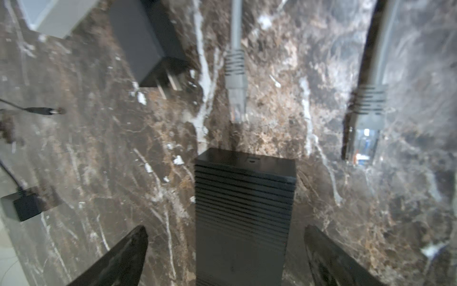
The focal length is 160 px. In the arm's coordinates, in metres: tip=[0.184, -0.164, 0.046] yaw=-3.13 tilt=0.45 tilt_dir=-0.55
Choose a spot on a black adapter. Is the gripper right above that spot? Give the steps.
Black adapter: pixel (143, 30)
Spot straight below the gripper: (233, 217)
Gap right in the image ≈ -0.060 m
Gap up in the image ≈ 0.112 m
Image right, in the arm's axes = (cos(yaw), sin(yaw)) = (cos(-3.13), sin(-3.13)) = (-1.000, -0.012)
Image up, in the arm's axes = (-sin(yaw), cos(yaw)) = (0.012, -1.000)
Move = gap right · image right + gap up · image up = -0.060 · (-1.000, -0.012) + 0.112 · (0.012, -1.000) = (0.061, -0.111) m
New position = tip + move = (0.184, -0.164) + (0.061, -0.111) = (0.245, -0.275) m
Length of the move = √(0.061² + (-0.111)²) = 0.127 m
Lined up (within 0.02 m)? 0.127 ≥ 0.02, so no
